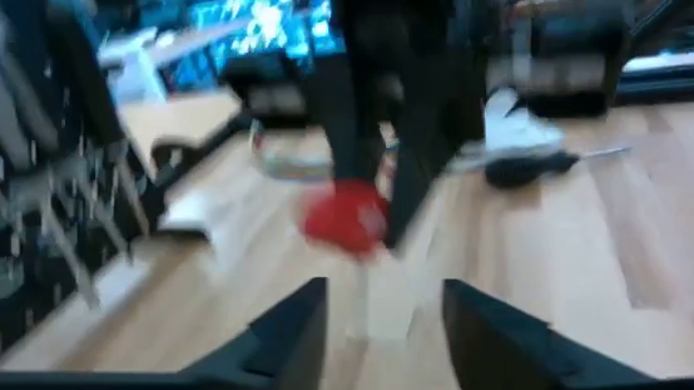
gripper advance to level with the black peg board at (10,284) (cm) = 16.3
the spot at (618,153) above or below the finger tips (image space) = above
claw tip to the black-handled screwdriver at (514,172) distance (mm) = 314
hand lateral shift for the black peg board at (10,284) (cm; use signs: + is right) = -25.8
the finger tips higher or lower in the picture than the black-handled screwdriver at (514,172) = lower
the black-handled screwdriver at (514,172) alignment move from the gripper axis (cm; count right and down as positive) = [14.3, 2.6]
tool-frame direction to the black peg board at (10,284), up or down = down
